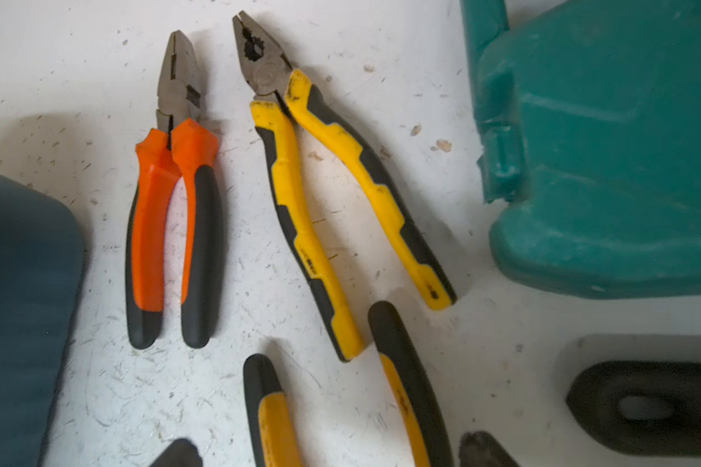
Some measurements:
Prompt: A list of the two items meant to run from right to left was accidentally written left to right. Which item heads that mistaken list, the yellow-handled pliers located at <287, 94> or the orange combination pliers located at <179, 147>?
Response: The orange combination pliers

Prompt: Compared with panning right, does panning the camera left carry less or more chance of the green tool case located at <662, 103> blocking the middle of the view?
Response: Less

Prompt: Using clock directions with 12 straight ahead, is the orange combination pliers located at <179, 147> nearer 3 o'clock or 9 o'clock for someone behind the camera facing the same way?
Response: 9 o'clock

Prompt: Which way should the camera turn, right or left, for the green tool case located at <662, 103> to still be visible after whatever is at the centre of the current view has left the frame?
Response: Right

